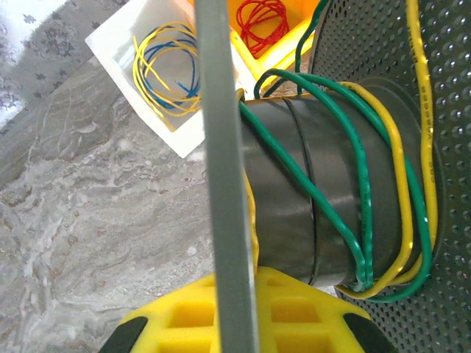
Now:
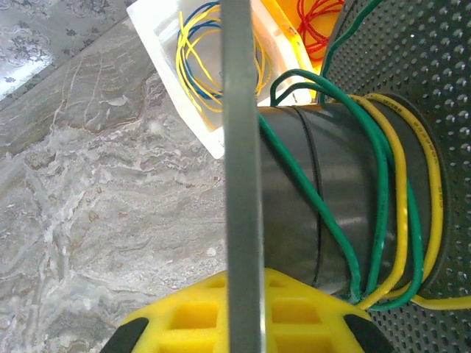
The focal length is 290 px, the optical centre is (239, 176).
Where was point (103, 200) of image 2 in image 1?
[81, 222]
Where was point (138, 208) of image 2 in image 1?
[116, 223]
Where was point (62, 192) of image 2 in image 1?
[40, 223]
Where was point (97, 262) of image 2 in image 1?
[79, 286]
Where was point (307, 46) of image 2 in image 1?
[251, 48]
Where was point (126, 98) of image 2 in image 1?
[96, 124]
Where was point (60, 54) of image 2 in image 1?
[32, 98]
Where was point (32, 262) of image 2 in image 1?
[12, 301]
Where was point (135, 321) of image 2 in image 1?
on the gripper
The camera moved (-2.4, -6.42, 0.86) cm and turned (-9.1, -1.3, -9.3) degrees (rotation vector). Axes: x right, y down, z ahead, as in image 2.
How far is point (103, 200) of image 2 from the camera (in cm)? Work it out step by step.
Same point in image 1: (81, 222)
Lens distortion: small
Corrected for the turn = (81, 222) rotated by (9.1, 1.3, 9.3) degrees = (89, 150)
Parallax in y = 150 - 200 = -50 px
Pixels from centre = 150 - 176 = -26 px
Depth = (focal length * move down - pixels from centre * move ahead) / parallax = (290 * (-6.42) - (-26) * 0.86) / (-50) = (-1861.8 - (-22.36)) / (-50) = -1839.44 / (-50) = 36.8 cm
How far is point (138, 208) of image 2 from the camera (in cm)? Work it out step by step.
Same point in image 1: (116, 223)
Lens distortion: small
Corrected for the turn = (116, 223) rotated by (9.1, 1.3, 9.3) degrees = (122, 157)
Parallax in y = 157 - 208 = -51 px
Pixels from centre = 157 - 176 = -19 px
Depth = (focal length * move down - pixels from centre * move ahead) / parallax = (290 * (-6.42) - (-19) * 0.86) / (-51) = (-1861.8 - (-16.34)) / (-51) = -1845.46 / (-51) = 36.2 cm
